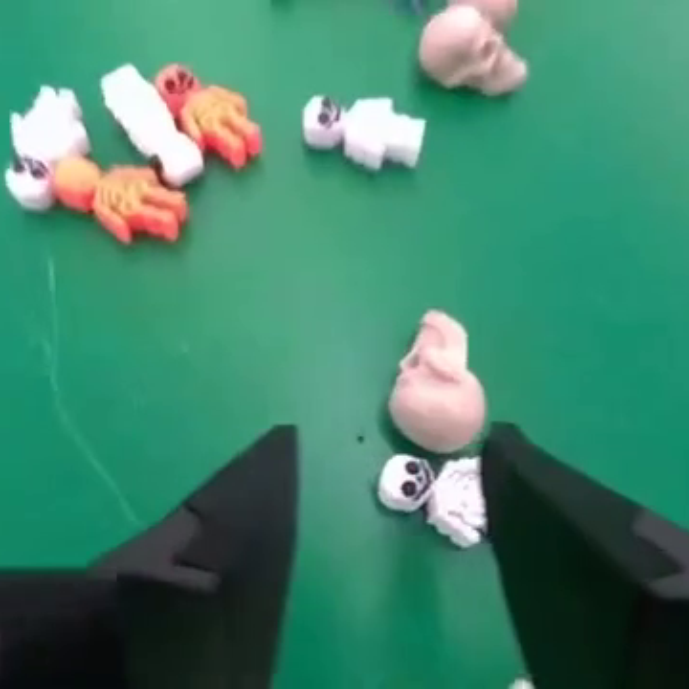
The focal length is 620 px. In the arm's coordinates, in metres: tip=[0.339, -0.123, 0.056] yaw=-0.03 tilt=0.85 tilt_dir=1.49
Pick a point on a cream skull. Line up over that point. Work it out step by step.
Cream skull: at (439, 389)
Going straight down, the gripper lands at: (371, 498)
Offset right in the picture: about 0.013 m
Offset up in the picture: about 0.019 m
Picture right, in the arm's axes = (cos(yaw), sin(yaw)) = (cos(-0.03), sin(-0.03)) = (1.000, -0.030)
Picture up, in the arm's axes = (-sin(yaw), cos(yaw)) = (0.030, 1.000)
Move = offset right * picture right + offset up * picture up = 0.013 * (1.000, -0.030) + 0.019 * (0.030, 1.000) = (0.014, 0.019) m
New position = tip + move = (0.339, -0.123) + (0.014, 0.019) = (0.353, -0.104) m
Length of the move = sqrt(0.014^2 + 0.019^2) = 0.024 m
Lined up before the move (within 0.02 m)? 0.024 >= 0.02, so no
